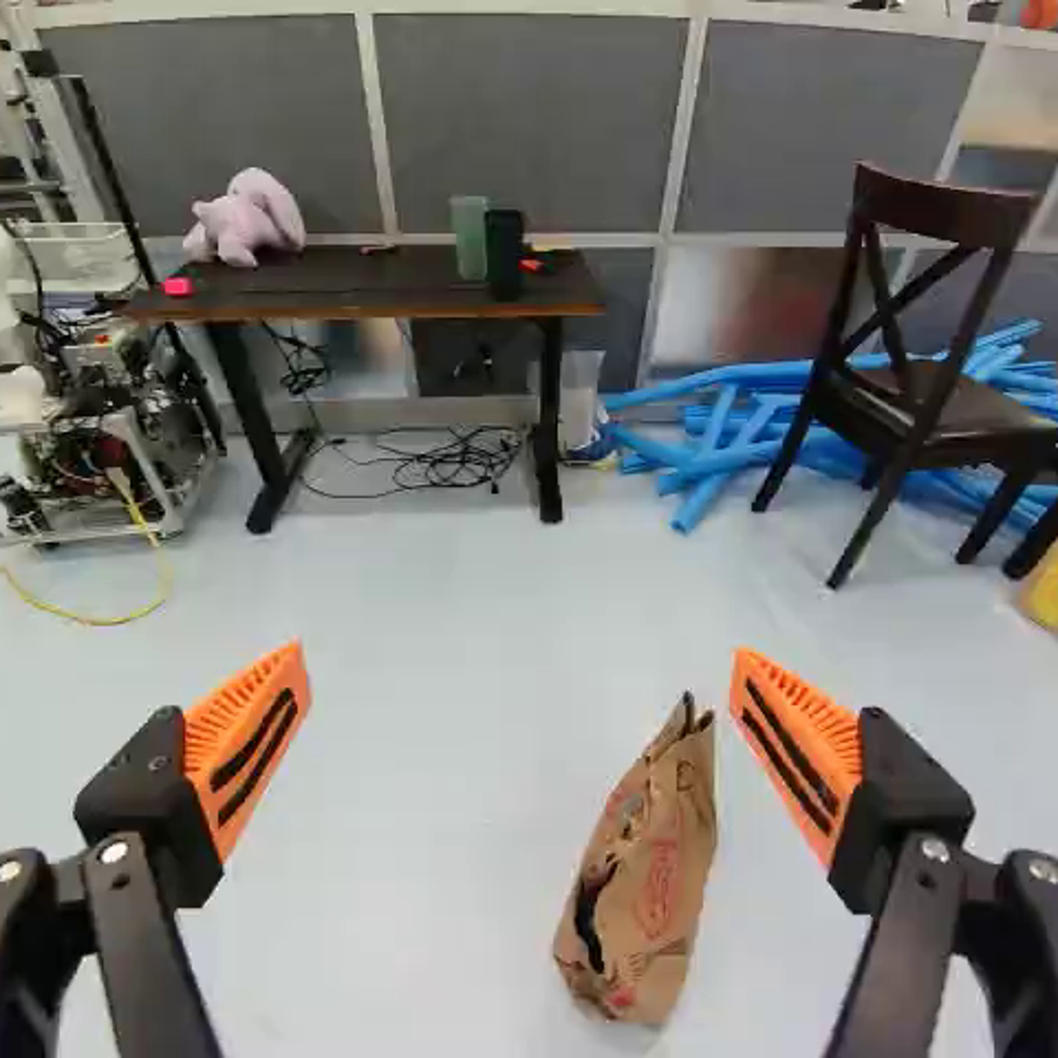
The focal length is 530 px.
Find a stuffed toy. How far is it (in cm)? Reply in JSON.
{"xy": [245, 214], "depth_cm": 139.6}
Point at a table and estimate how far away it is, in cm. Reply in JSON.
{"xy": [360, 283], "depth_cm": 132.8}
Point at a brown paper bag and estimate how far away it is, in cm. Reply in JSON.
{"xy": [653, 869], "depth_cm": 72.6}
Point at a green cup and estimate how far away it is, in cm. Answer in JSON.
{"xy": [468, 234], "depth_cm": 128.5}
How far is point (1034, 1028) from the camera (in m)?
0.081
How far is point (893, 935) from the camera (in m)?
0.090
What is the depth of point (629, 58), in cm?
144.5
